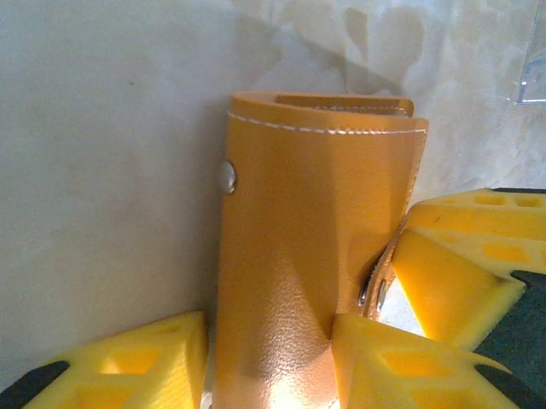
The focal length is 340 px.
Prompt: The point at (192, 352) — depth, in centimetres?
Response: 7.8 centimetres

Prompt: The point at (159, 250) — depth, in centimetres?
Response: 7.6 centimetres

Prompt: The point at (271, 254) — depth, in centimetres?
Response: 7.1 centimetres

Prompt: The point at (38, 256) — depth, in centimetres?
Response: 6.1 centimetres

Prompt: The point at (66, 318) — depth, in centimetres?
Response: 6.8 centimetres

